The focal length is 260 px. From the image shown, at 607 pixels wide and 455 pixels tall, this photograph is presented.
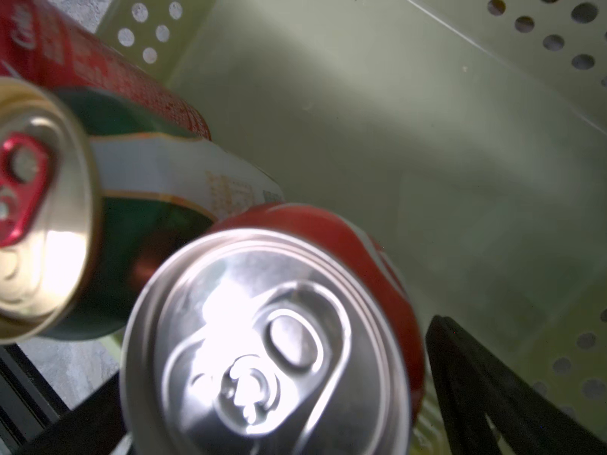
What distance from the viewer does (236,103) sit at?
167 millimetres

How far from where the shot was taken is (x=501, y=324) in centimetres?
13.2

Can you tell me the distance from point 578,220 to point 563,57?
7.2 cm

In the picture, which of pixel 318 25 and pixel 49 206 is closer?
pixel 49 206

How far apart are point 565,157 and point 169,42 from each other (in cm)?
23.2

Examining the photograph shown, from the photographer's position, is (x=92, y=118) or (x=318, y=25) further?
(x=318, y=25)

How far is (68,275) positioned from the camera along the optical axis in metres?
0.056

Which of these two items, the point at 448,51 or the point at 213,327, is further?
the point at 448,51

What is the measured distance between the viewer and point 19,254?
0.195 feet

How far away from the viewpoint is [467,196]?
136 mm

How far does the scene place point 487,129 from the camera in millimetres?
134

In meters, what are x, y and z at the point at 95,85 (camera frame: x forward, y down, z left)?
(0.095, -0.049, 0.077)

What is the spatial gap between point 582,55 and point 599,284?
0.326 feet

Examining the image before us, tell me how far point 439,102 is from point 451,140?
0.83 inches

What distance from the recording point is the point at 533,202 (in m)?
0.129

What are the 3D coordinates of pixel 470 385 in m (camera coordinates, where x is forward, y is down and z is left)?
(0.068, 0.039, -0.045)

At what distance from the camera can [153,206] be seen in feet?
0.213

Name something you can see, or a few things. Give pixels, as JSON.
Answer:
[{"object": "red can", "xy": [272, 334]}]
